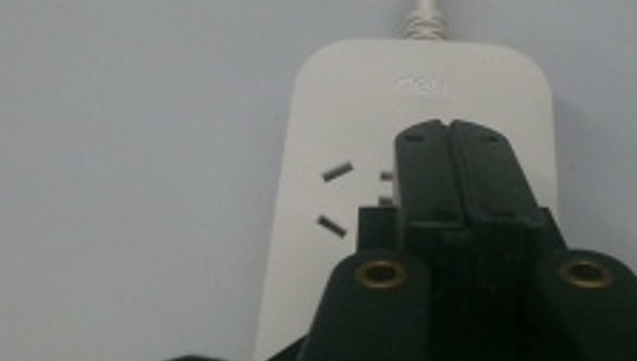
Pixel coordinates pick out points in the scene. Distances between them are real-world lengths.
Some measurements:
Question: need distance the spot at pixel (x=399, y=322) to the spot at pixel (x=376, y=163)
Answer: ~3.4 in

Question: Tell me the distance from the viewpoint to the spot at pixel (x=527, y=305).
Answer: ~2.8 in

Question: distance the spot at pixel (x=191, y=44) and the spot at pixel (x=214, y=268)
Answer: ~3.0 in

